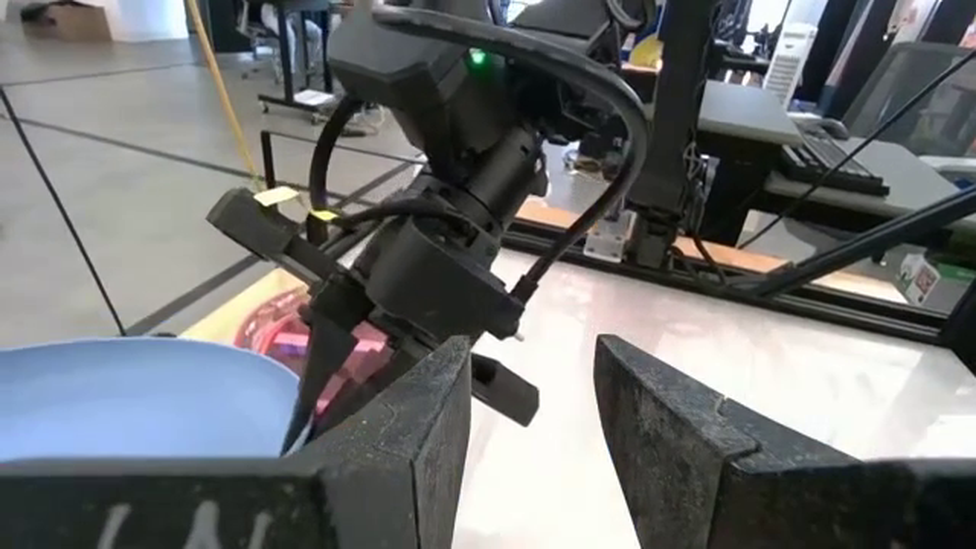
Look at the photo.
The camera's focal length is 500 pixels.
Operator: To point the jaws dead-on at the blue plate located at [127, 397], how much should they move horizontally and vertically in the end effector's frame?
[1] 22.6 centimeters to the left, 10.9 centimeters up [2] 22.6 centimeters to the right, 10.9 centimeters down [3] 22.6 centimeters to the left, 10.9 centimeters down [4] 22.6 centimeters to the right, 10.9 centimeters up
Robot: 3
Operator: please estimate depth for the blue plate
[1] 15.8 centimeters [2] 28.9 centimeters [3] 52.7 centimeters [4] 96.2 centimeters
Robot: 2
